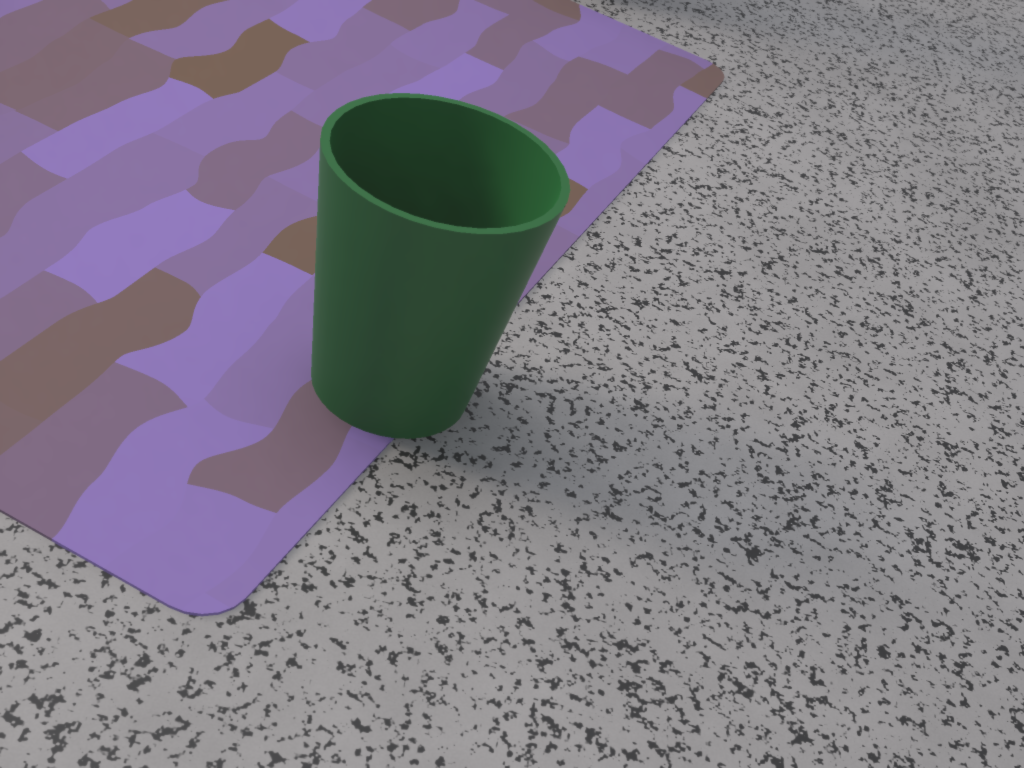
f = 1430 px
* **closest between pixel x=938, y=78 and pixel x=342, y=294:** Pixel x=342, y=294
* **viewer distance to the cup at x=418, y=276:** 0.440 m
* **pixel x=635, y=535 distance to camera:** 0.489 m
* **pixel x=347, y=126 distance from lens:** 0.469 m
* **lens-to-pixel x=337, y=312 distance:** 0.466 m
